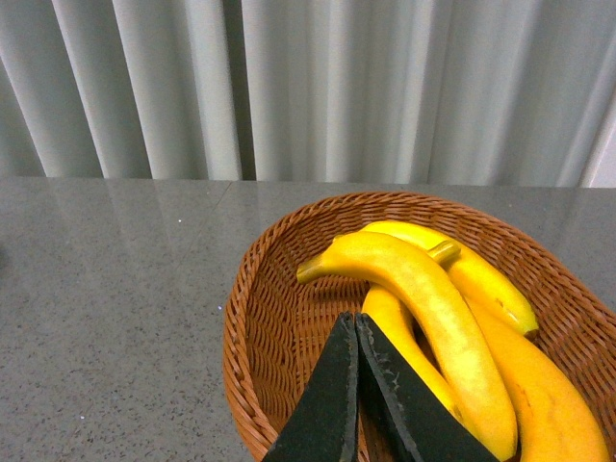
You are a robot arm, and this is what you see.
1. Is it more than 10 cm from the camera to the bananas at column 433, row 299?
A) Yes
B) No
A) Yes
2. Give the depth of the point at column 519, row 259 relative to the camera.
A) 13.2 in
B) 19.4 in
A) 13.2 in
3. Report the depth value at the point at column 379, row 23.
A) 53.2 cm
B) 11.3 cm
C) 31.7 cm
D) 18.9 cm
A) 53.2 cm
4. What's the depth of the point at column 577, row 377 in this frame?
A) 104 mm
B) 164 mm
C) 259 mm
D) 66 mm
C) 259 mm
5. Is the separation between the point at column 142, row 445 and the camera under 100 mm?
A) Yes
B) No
B) No
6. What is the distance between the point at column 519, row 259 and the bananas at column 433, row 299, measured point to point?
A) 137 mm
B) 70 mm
A) 137 mm
